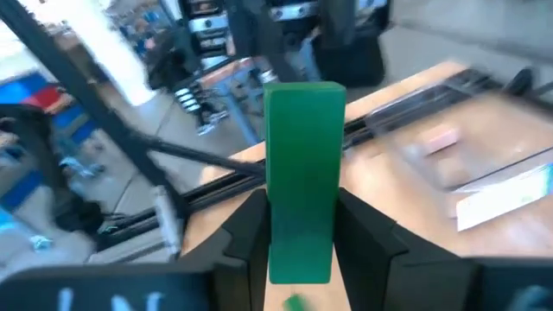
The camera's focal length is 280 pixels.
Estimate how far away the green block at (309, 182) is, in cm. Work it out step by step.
Real size ≈ 2.2 cm
Endpoints: (267, 182), (338, 182)
Size in pixels = 338 − 267 = 71 px
Distance from the camera = focal length × real size ÷ size in pixels = 280 × 2.2 ÷ 71 = 8.7 cm
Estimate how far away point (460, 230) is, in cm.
36.4
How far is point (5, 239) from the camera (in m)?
3.136
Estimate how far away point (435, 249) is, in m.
0.061
